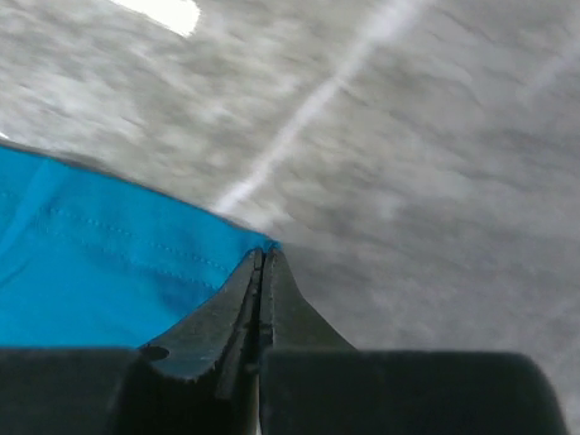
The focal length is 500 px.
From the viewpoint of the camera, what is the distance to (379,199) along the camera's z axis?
0.15 meters

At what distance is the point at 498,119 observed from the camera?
0.14 m

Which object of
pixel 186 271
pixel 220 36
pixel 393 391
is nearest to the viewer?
pixel 393 391

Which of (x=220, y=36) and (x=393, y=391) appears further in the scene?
(x=220, y=36)

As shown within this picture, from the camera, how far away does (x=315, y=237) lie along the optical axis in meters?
0.15

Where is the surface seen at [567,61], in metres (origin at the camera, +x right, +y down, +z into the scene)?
(0.075, -0.042, 0.132)

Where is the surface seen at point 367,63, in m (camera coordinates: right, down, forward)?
(0.021, -0.042, 0.133)

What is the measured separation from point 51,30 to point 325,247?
3.87 inches

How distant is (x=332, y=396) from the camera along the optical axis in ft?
0.11

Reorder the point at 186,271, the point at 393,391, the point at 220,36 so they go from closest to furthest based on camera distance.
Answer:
the point at 393,391
the point at 220,36
the point at 186,271

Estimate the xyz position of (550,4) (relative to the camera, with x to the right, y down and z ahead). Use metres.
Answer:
(0.068, -0.055, 0.127)

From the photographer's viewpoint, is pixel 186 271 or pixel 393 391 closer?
pixel 393 391

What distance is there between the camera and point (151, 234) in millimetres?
150

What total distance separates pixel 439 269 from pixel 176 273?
8.1 centimetres

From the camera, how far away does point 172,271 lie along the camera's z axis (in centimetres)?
15.4

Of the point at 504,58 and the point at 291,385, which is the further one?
the point at 504,58

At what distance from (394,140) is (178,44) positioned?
65mm

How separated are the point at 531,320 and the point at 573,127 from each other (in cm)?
6.1

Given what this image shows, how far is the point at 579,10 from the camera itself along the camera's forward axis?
12.8 centimetres

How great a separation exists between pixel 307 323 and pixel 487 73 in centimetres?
8.8

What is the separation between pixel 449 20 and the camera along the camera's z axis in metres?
0.13

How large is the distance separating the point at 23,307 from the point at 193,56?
9.8 cm

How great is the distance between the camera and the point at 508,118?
5.40 inches
